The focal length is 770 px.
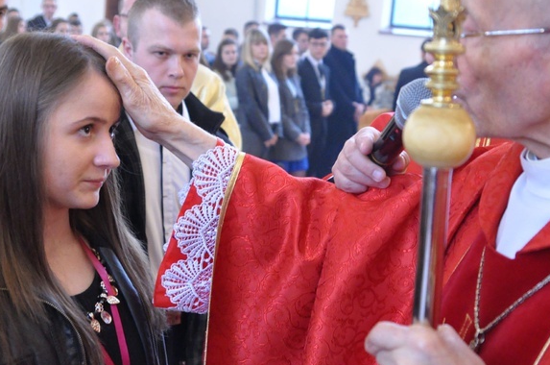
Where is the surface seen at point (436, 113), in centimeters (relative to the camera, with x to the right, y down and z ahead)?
(20, -8, 96)

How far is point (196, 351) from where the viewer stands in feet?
8.73

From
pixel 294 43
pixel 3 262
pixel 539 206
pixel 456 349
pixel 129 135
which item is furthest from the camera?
pixel 294 43

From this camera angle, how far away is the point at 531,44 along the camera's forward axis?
1.22 meters

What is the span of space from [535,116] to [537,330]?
0.36m

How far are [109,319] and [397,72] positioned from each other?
13.1 metres

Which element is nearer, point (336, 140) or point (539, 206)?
point (539, 206)

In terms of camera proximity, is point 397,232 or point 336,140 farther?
point 336,140

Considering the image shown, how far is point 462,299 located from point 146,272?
0.93m

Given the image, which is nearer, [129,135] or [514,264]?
[514,264]

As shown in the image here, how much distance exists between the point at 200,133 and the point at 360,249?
458 mm

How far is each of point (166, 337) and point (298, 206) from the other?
3.66ft

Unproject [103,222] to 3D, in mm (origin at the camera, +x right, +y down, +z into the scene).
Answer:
(-451, 105, 2017)

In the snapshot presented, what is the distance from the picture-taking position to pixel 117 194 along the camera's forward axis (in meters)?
2.14

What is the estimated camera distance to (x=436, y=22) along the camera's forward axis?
3.32 ft

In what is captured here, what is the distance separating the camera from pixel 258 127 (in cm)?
719

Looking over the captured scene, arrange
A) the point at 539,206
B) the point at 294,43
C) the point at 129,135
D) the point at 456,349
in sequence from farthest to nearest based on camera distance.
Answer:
the point at 294,43
the point at 129,135
the point at 539,206
the point at 456,349

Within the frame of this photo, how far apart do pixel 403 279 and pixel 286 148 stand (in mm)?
6046

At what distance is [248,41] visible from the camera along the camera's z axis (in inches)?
298

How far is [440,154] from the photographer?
943 millimetres

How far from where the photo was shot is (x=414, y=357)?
3.54 ft

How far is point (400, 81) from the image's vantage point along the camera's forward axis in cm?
701

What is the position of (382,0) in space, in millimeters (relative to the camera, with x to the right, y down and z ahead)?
(2018, -3415, 14465)
